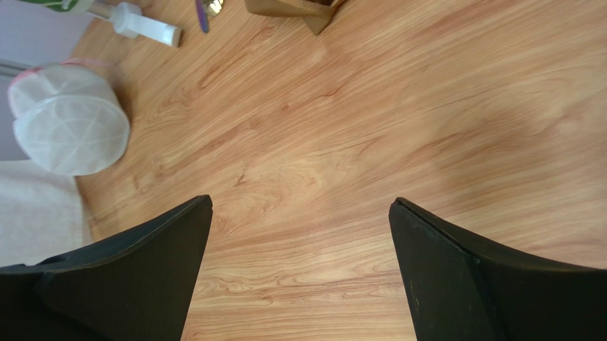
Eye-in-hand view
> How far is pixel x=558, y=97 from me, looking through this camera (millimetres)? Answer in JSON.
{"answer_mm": 196}
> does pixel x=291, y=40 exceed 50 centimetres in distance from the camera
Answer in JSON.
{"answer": false}
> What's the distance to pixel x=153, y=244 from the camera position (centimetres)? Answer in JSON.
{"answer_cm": 9.5}
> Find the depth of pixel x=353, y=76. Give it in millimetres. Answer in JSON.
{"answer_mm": 287}
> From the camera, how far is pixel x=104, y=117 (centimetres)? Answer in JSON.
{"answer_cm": 52.2}
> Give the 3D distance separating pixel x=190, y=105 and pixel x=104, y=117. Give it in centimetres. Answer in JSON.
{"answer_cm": 19.0}
